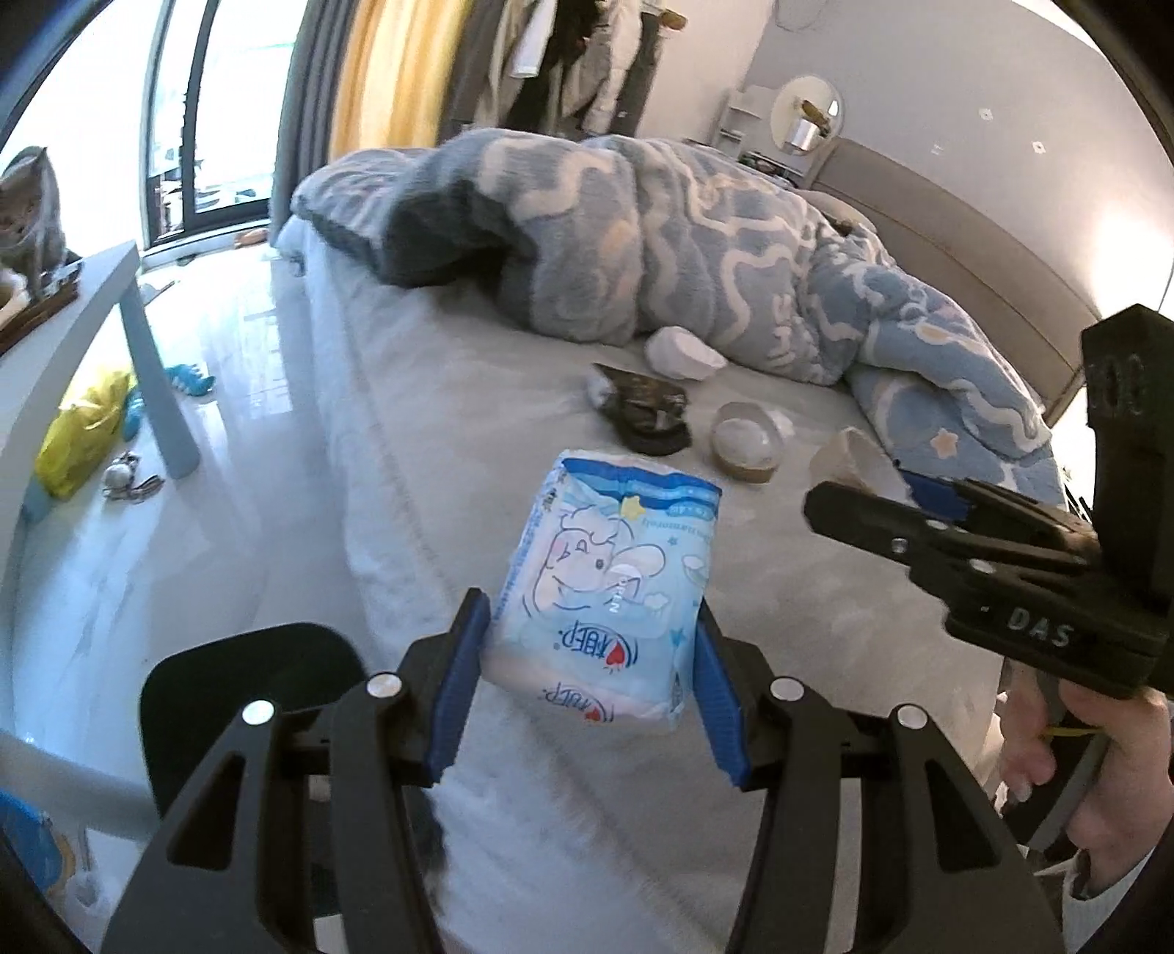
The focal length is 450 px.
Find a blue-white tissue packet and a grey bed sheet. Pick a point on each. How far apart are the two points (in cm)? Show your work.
Blue-white tissue packet: at (593, 630), depth ~ 10.7 cm
Grey bed sheet: at (605, 839), depth ~ 13.3 cm
Gap across the image ~ 9.9 cm
Depth gap = 13.3 - 10.7 = 2.6 cm
Distance = sqrt(gap across the image**2 + depth gap**2) = sqrt(9.9**2 + 2.6**2) = 10.2 cm
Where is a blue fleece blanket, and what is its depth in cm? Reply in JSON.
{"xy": [609, 240], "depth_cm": 28.2}
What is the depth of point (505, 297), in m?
0.335
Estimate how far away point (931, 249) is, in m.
1.236
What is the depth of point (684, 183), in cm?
36.4
